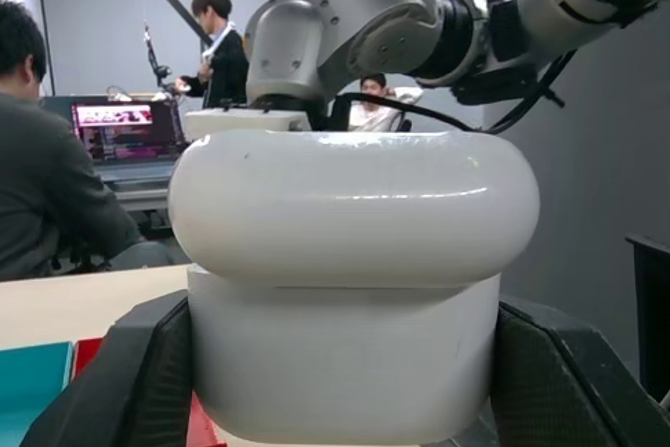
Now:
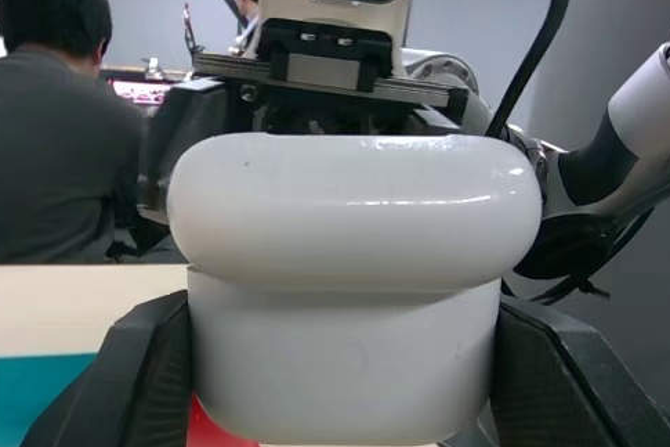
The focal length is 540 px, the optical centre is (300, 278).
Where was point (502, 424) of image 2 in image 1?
on the gripper
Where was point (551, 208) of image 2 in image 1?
hidden
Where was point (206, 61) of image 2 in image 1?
moved
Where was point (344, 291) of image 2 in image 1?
moved
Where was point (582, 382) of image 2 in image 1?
on the gripper
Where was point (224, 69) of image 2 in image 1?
moved
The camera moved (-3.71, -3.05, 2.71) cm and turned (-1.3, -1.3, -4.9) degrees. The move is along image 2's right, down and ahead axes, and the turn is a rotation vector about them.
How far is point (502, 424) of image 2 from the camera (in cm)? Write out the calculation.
Match in image 1: it moves with the camera, so can't triangulate
Depth: about 8.8 cm
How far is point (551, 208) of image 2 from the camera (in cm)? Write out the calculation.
Match in image 1: hidden, so can't triangulate
Depth: about 33.0 cm
